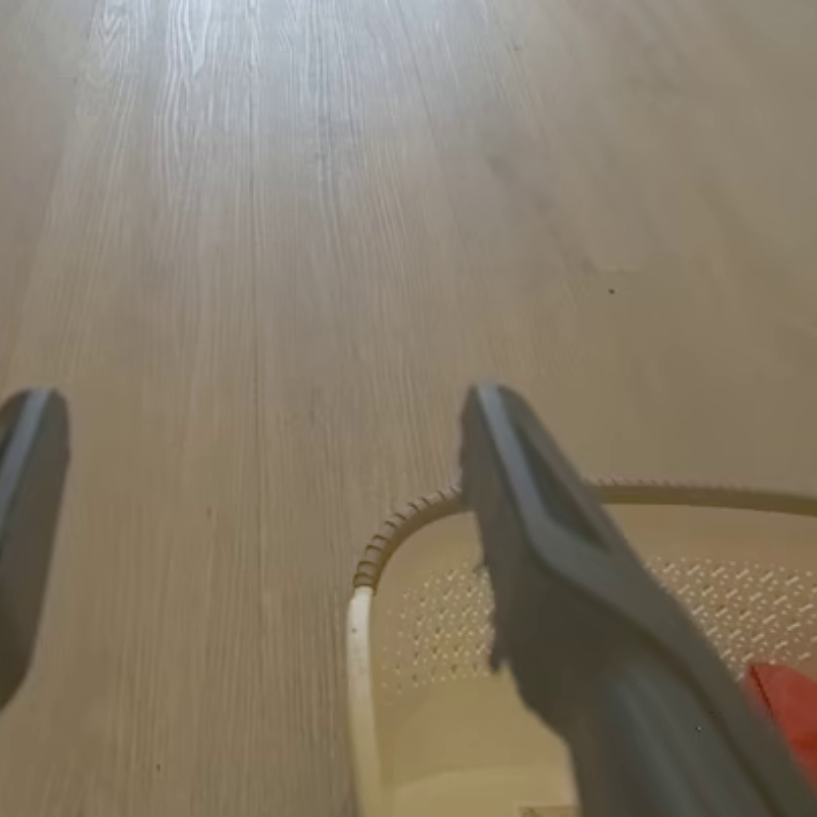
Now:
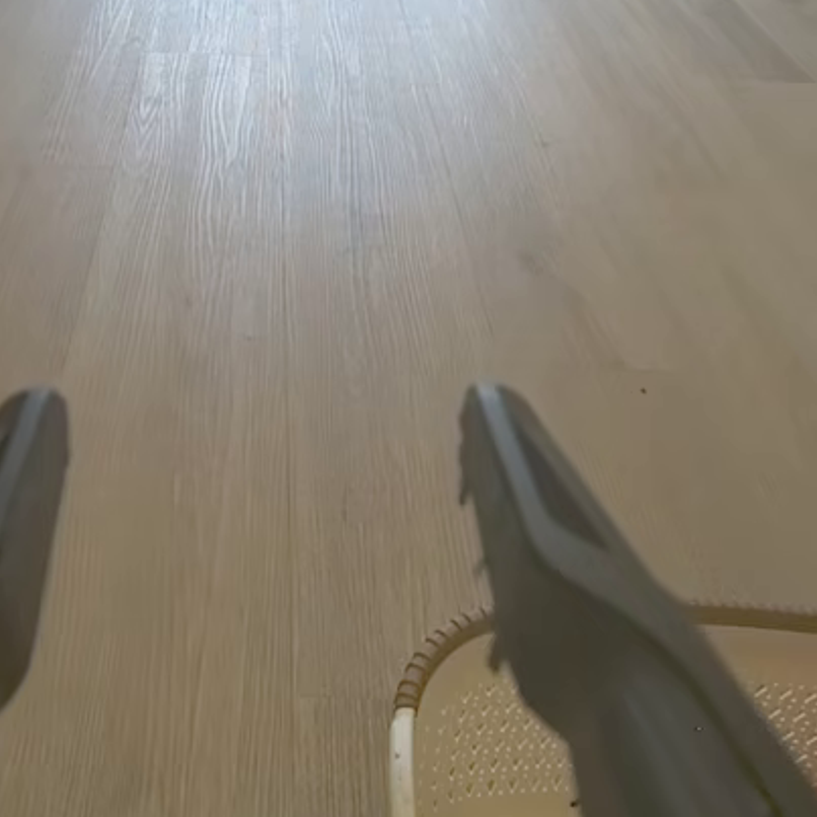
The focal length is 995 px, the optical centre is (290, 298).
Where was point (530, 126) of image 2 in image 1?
[502, 31]
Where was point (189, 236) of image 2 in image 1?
[155, 145]
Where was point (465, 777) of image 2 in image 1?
[428, 660]
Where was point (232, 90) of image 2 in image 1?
out of view
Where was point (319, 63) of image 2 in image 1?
out of view
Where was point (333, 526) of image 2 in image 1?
[301, 427]
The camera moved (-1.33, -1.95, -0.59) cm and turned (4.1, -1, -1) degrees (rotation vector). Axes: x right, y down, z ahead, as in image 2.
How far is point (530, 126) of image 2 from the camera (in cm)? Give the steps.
Match in image 1: (502, 31)
Lens distortion: small
With the camera's turn undone = (502, 31) rotated by (-4.1, 1, 1) degrees = (521, 109)
Shift in y = 109 − 126 = -17 px
Pixels from centre = 109 − 298 = -189 px
Depth = (focal length × move down − pixels from centre × move ahead) / shift = (995 × (-1.95) − (-189) × (-0.59)) / (-17) = (-1940.25 − 111.51) / (-17) = -2051.76 / (-17) = 120.7 cm
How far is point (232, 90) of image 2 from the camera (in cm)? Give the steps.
Match in image 1: out of view, so can't triangulate
Depth ≈ 124.8 cm
